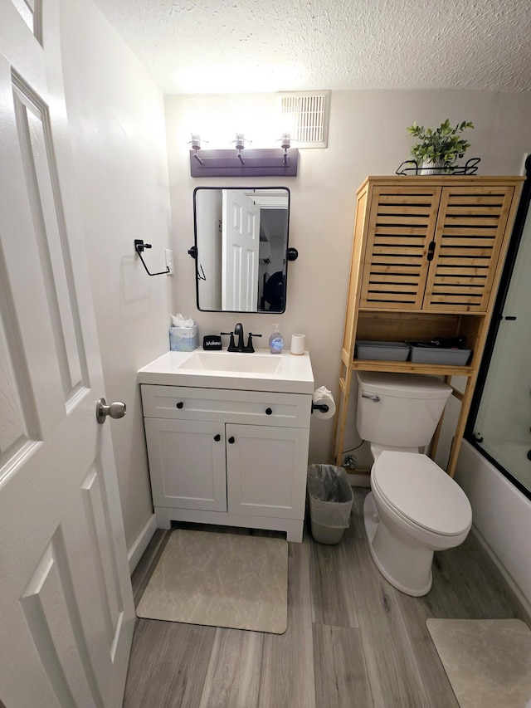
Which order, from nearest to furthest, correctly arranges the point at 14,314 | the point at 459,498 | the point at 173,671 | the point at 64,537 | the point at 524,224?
the point at 14,314 < the point at 64,537 < the point at 173,671 < the point at 459,498 < the point at 524,224

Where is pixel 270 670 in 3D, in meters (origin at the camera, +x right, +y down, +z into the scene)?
(0.02, 1.14, 1.05)

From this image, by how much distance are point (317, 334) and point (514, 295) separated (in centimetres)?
107

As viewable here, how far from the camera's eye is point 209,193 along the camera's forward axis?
1.64m

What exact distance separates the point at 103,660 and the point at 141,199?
1648 millimetres

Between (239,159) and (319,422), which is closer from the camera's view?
(239,159)

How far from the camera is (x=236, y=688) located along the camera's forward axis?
3.28ft

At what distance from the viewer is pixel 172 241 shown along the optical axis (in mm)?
1716

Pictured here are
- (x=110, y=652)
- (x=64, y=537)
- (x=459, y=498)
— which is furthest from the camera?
(x=459, y=498)

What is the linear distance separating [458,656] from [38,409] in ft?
5.39

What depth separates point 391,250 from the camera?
1.37 m

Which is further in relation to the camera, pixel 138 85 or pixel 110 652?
pixel 138 85

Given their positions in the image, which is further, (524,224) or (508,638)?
(524,224)

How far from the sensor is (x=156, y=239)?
1508mm

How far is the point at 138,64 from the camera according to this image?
1.28m

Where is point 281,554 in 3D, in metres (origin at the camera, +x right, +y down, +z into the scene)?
(0.08, 1.01, 1.46)

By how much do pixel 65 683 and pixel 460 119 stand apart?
97.2 inches

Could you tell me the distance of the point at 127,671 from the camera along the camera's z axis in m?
1.02

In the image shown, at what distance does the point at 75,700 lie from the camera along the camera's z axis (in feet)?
2.08

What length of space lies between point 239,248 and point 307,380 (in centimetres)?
88

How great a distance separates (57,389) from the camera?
59cm

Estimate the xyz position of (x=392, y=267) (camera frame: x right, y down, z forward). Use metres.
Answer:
(0.61, -0.41, 1.39)

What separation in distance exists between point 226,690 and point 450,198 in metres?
2.09
